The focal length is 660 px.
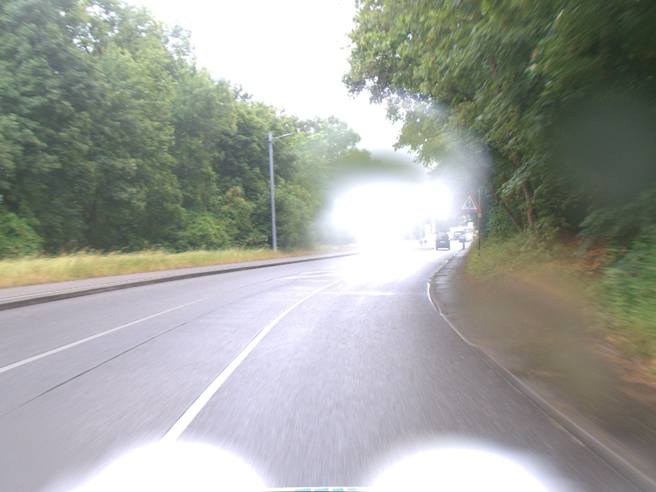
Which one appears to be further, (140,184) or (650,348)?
(140,184)

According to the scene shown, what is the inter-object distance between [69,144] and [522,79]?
79.8 ft

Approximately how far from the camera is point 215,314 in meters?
13.6

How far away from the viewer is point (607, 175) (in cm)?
1143

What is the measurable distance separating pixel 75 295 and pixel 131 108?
20.8 m

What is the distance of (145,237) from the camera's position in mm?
40908

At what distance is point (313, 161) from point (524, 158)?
181 ft

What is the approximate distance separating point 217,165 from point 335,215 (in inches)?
797

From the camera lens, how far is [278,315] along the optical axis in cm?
1362

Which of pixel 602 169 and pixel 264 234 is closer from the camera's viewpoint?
pixel 602 169

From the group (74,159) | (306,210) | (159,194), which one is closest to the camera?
(74,159)

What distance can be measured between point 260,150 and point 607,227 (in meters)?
40.7

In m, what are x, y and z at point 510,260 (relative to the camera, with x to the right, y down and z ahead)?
(5.17, 0.39, 18.97)

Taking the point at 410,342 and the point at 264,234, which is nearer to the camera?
the point at 410,342

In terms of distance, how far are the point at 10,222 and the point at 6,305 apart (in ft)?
48.0

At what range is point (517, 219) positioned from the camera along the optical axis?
19280 mm

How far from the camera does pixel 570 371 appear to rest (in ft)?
24.4

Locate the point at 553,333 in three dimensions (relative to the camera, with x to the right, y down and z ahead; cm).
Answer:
(348, 128, 1030)

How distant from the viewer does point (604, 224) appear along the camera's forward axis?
12.0 metres

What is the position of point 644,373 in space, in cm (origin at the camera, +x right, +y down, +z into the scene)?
(334, 128, 709)

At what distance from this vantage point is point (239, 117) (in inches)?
2008

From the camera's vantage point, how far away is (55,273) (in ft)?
73.8

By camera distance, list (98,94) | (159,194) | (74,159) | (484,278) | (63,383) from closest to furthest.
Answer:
(63,383) < (484,278) < (74,159) < (98,94) < (159,194)
